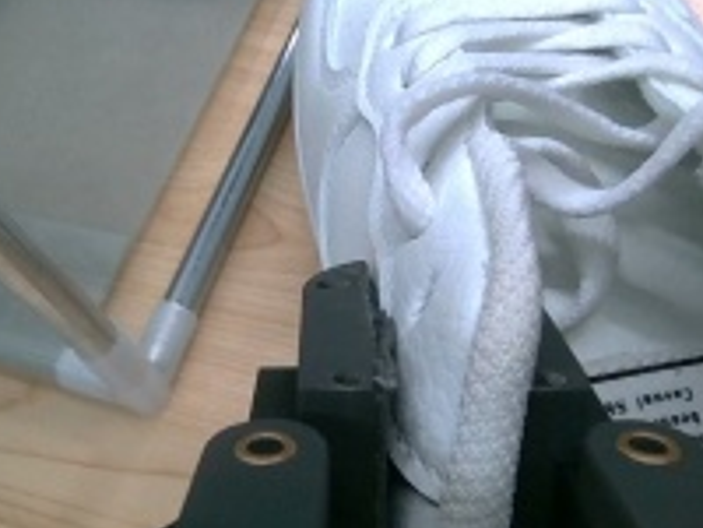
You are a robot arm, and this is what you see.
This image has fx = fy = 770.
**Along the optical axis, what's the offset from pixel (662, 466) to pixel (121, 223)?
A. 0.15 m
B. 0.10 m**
A. 0.15 m

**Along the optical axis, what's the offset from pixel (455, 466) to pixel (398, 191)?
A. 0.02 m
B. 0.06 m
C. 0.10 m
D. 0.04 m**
D. 0.04 m

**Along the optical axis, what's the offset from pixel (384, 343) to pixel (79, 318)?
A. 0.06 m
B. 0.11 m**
A. 0.06 m

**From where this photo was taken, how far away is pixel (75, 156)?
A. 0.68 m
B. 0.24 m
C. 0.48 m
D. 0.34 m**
B. 0.24 m

